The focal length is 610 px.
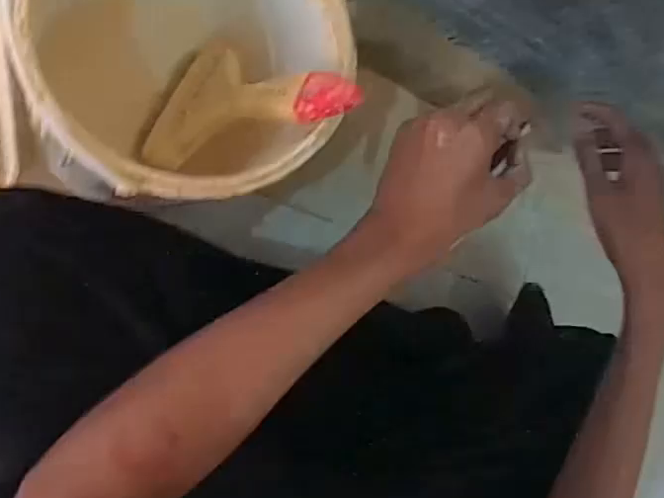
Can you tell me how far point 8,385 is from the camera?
27.3 centimetres

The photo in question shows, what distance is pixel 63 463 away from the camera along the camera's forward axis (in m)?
0.253

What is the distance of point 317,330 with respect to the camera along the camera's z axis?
0.347 m

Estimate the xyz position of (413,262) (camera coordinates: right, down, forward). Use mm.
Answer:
(49, 7, 364)

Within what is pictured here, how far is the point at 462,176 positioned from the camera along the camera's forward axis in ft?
1.206

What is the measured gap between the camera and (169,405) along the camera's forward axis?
11.26 inches

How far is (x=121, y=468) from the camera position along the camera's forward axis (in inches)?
9.97

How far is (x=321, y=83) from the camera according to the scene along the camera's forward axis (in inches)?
12.68

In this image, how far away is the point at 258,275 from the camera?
0.356 metres

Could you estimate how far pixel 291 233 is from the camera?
0.500m

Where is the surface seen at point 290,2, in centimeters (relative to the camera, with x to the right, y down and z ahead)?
(-1.9, -15.9, 37.6)

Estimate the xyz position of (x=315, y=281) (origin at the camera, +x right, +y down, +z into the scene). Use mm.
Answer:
(-10, 19, 360)
